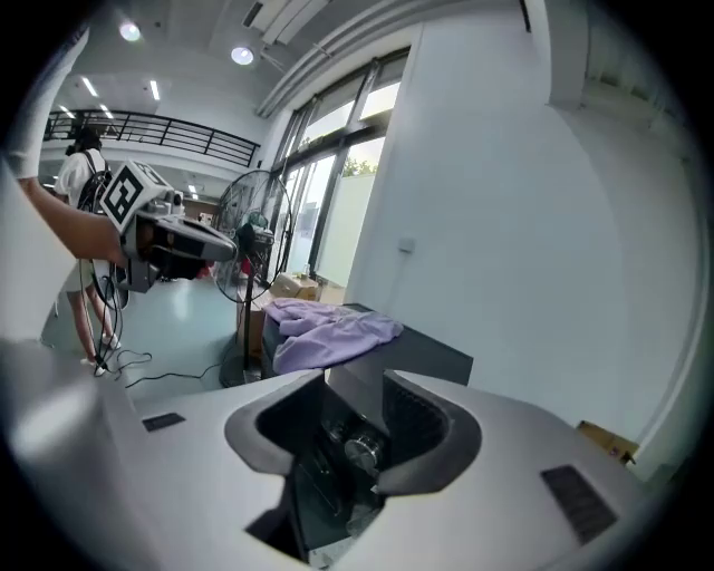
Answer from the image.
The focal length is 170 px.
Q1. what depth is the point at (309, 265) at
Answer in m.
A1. 1.917

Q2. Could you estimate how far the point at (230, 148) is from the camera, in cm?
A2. 301.0

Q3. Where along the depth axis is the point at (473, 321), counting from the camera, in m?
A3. 0.726

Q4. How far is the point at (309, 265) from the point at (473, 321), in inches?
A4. 66.2

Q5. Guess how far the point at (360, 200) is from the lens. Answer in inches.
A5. 63.8

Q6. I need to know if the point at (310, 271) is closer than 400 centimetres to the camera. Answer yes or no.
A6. Yes

